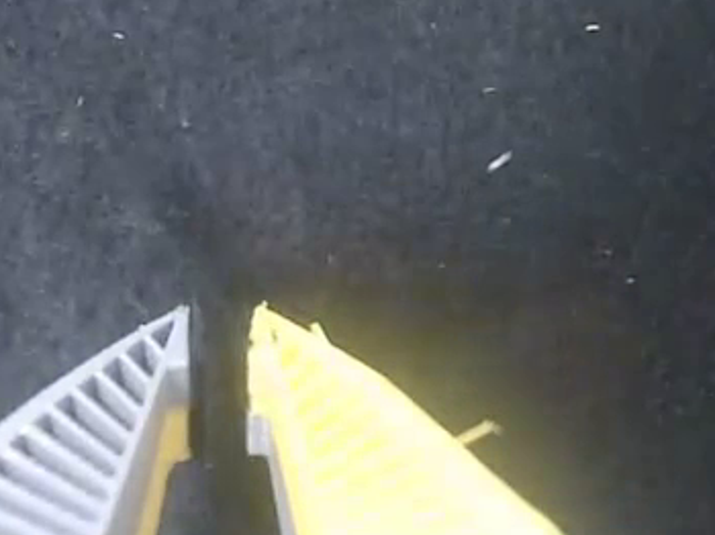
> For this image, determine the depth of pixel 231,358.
roughly 0.135 m
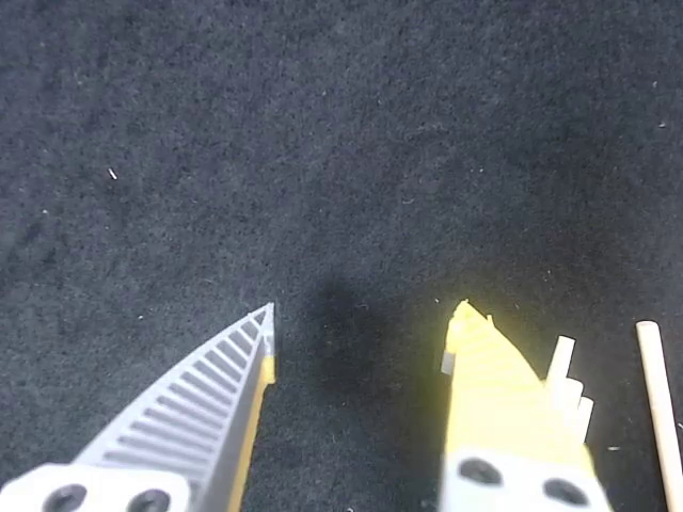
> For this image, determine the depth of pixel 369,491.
roughly 0.150 m
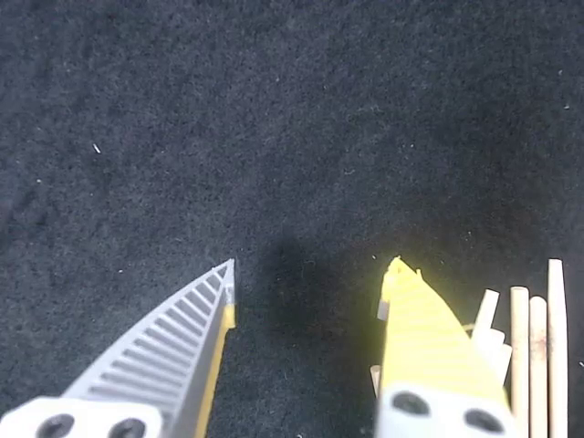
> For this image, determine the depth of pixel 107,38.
roughly 0.135 m
